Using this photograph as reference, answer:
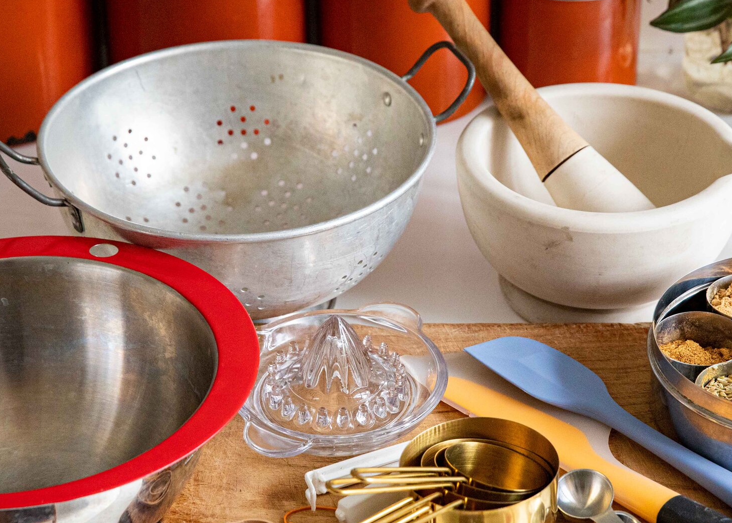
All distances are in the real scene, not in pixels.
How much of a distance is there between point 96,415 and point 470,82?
0.40m

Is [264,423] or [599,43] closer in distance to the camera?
[264,423]

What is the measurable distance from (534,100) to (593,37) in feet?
0.84

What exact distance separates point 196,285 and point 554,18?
53 centimetres

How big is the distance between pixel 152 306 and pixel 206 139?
0.29 meters

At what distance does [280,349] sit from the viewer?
2.81 feet

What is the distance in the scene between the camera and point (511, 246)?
34.5 inches

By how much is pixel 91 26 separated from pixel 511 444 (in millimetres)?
679

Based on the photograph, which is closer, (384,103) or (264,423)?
(264,423)

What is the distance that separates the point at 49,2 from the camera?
111 cm

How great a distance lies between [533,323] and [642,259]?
110mm

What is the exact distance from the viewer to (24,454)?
2.62ft

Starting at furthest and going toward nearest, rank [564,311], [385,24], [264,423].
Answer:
[385,24] > [564,311] > [264,423]

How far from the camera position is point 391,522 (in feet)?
2.27

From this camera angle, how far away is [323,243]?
0.81 metres

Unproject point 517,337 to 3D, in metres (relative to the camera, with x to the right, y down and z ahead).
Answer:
(0.11, 0.06, 0.87)

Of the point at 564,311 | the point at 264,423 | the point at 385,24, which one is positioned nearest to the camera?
the point at 264,423

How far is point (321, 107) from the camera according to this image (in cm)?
103

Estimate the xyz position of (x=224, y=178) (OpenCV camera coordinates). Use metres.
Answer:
(-0.13, -0.08, 1.05)

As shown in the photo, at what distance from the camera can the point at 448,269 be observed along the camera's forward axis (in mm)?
1022

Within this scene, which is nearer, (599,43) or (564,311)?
(564,311)

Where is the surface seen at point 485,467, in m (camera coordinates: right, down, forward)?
(0.08, 0.13, 0.75)

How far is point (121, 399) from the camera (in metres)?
0.82
